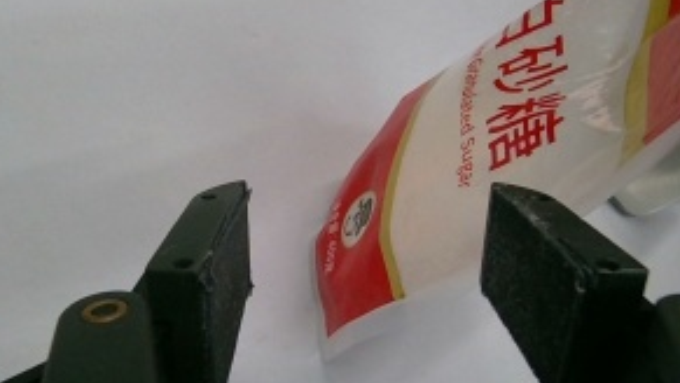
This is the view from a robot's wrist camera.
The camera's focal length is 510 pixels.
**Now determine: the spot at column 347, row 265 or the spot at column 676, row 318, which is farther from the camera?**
the spot at column 347, row 265

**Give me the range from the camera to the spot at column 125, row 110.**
8.1 in

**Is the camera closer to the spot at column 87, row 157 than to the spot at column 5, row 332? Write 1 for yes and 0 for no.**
0

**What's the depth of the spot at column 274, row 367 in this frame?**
7.3 in

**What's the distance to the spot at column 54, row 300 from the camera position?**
6.4 in

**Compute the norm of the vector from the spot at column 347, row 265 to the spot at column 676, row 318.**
4.5 in

